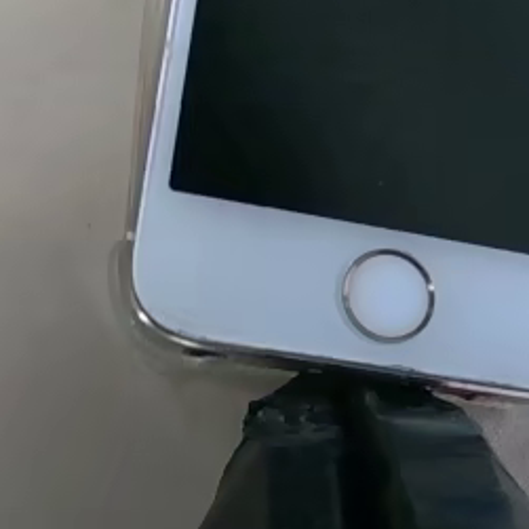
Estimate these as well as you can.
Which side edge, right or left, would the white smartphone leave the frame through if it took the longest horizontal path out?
Left
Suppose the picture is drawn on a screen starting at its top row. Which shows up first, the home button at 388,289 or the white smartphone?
The white smartphone
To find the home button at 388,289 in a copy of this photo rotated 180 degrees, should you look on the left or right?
Left
